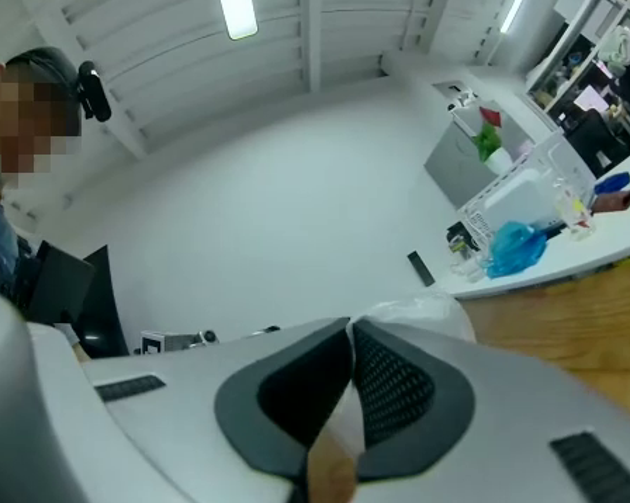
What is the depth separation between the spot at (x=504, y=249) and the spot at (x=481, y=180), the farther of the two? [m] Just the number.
0.44
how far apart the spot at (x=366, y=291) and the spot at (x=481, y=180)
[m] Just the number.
0.96
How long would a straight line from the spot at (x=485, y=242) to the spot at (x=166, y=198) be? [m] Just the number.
1.99
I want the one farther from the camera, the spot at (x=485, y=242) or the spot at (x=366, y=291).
spot at (x=366, y=291)
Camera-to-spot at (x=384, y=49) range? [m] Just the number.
1.52
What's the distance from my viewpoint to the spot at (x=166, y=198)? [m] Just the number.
1.46
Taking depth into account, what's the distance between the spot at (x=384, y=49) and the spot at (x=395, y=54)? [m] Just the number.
0.13
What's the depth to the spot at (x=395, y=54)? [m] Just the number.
1.50
